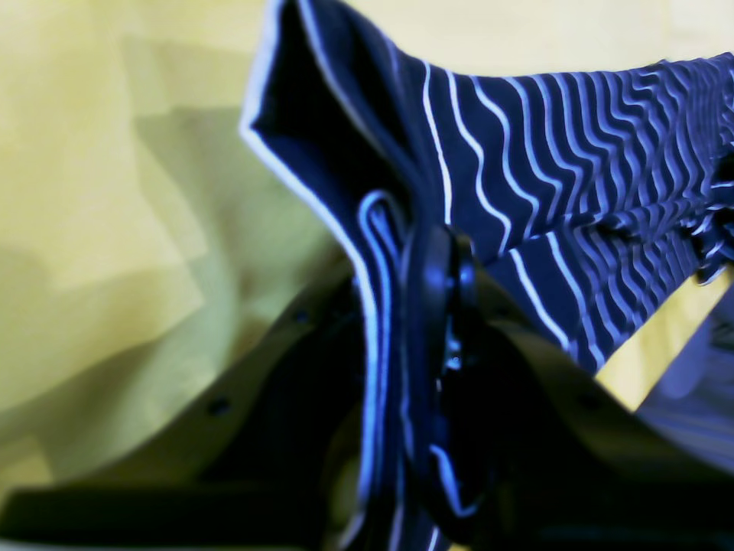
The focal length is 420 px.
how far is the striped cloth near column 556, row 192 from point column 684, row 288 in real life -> 29.2 cm
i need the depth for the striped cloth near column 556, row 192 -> 19.8 cm
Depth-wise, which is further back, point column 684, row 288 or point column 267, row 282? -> point column 684, row 288
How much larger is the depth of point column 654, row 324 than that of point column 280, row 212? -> 21.9 cm
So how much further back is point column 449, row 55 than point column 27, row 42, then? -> 9.3 cm
